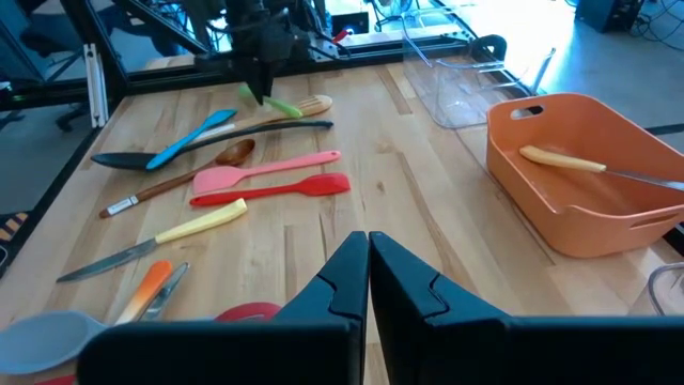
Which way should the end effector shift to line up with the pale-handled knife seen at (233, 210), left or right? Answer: left
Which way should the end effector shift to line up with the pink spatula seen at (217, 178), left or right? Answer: left
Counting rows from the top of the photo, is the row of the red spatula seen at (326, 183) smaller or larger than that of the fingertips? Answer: Smaller
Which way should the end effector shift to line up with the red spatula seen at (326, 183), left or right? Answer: left
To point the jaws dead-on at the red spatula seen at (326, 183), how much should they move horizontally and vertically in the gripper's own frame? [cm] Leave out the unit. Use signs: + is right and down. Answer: (-3.0, 9.7)
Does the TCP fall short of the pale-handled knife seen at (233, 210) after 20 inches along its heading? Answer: No
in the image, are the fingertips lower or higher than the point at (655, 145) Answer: Lower
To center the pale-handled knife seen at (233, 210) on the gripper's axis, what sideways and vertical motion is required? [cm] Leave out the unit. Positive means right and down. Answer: (-14.2, 11.6)
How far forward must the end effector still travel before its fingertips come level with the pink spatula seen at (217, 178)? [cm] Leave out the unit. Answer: 36.0
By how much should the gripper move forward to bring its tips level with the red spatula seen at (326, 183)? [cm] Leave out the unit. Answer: 33.9
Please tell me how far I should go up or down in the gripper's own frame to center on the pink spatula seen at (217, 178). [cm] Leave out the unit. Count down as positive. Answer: 9.7
